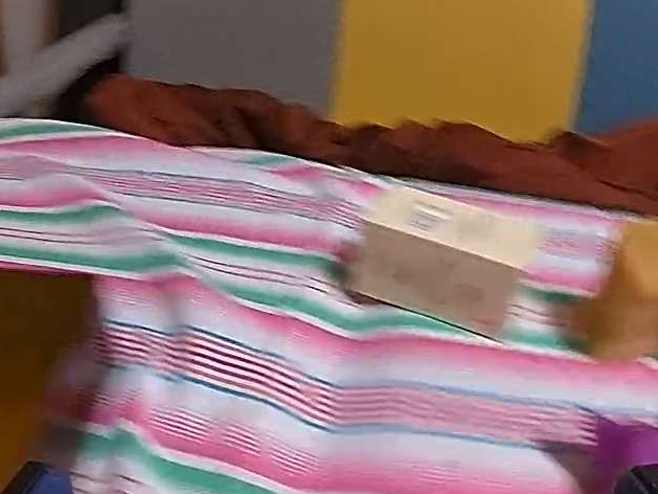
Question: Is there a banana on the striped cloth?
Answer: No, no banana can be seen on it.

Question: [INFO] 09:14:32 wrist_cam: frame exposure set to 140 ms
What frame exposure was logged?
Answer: The logged frame exposure was 140 ms.

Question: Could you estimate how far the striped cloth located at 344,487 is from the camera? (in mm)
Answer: 269

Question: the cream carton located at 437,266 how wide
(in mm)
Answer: 92

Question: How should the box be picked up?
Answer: Grip opposite sides gently, without crushing it

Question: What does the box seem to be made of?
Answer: Cardboard, it seems

